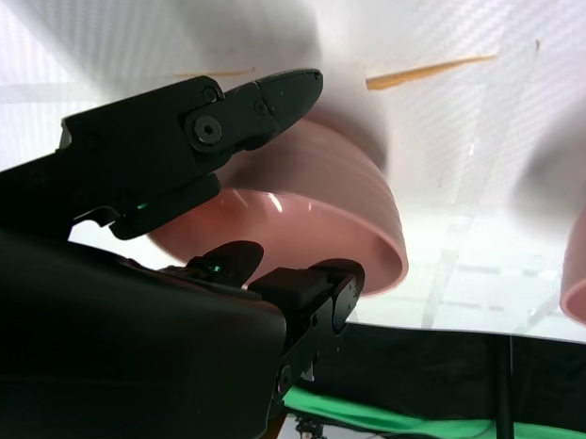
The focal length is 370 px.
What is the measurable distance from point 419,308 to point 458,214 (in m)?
0.212

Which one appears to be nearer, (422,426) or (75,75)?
(75,75)

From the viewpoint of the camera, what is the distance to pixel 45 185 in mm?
67

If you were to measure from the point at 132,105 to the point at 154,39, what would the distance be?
101mm

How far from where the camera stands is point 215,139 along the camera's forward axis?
0.294 feet

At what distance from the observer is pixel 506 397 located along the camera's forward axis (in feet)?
1.961

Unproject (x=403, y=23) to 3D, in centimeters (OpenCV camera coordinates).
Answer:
(4.0, -7.1, 13.3)

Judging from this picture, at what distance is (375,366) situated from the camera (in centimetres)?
70.9

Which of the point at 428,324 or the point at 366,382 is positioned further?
the point at 366,382

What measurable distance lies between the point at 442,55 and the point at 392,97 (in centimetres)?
2.8

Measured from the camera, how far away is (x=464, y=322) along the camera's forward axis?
0.427 meters

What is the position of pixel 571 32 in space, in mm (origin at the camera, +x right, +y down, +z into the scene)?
(95, -64, 125)

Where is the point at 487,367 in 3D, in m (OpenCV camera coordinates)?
(0.336, 0.256, 0.633)

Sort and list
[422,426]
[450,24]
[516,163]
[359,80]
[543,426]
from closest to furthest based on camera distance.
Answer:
1. [450,24]
2. [359,80]
3. [516,163]
4. [543,426]
5. [422,426]

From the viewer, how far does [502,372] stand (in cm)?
61.3

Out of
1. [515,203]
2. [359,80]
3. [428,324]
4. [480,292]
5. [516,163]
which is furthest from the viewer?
[428,324]

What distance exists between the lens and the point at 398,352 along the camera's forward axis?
70.2 cm

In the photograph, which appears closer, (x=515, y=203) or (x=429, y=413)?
(x=515, y=203)

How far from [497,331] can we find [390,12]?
16.33 inches

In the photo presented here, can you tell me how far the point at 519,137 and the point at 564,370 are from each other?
604 mm

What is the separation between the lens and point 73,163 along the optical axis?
0.070 meters

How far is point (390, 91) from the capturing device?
0.161 m

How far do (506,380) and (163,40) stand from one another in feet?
2.287
